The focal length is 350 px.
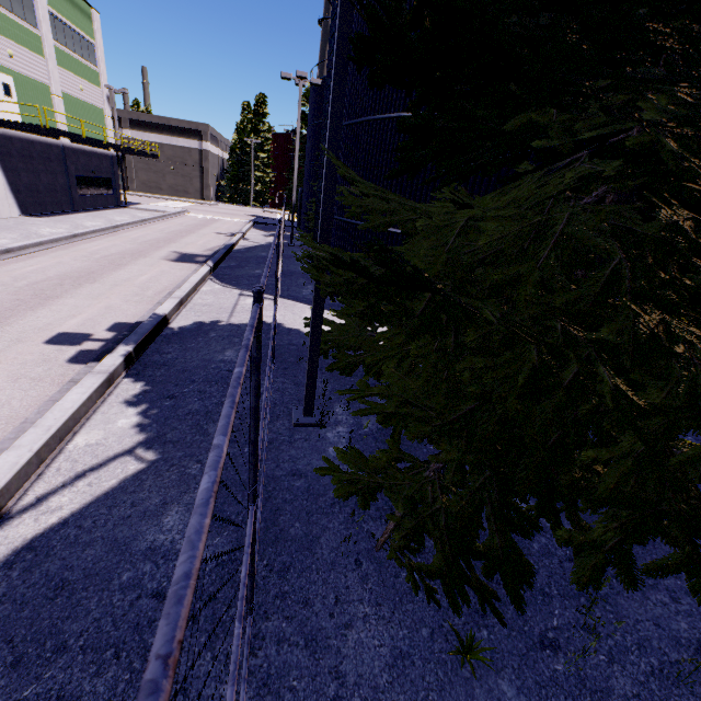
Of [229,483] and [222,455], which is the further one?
[229,483]

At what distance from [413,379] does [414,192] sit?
7.66 m

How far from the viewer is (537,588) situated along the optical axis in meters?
3.93

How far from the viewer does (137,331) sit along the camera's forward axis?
27.4 feet

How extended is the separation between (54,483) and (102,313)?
649cm

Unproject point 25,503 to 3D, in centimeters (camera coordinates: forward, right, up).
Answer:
(443, -411, -193)

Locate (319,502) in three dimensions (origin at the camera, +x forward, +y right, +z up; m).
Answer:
(4.64, -0.41, -2.01)

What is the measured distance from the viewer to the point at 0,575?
3525 mm

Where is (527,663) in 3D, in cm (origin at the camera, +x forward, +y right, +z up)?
(325, 164, -290)

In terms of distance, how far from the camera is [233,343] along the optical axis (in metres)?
8.91

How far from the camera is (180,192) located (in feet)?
184

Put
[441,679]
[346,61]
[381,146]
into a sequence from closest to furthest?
[441,679], [346,61], [381,146]

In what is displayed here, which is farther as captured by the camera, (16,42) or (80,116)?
(80,116)

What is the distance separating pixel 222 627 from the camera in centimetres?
321

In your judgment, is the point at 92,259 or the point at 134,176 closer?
the point at 92,259

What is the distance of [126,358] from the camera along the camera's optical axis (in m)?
7.27

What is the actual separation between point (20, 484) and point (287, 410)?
3.67 m

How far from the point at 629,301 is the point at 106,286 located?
46.4ft

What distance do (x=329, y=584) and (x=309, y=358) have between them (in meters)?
3.14

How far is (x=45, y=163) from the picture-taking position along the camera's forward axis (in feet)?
79.0

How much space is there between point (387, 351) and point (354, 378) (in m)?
2.82

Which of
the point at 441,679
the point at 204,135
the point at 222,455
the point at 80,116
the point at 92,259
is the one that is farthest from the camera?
the point at 204,135

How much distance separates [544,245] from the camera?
3.52 metres
